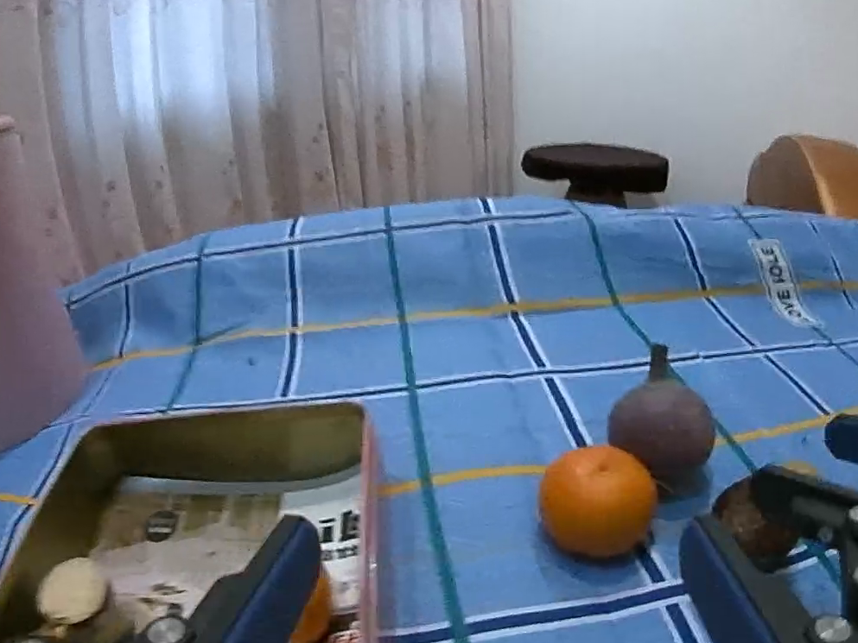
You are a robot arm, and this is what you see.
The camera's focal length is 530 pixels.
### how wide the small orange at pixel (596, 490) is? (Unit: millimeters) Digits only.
46

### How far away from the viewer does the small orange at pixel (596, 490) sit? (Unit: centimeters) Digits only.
19.0

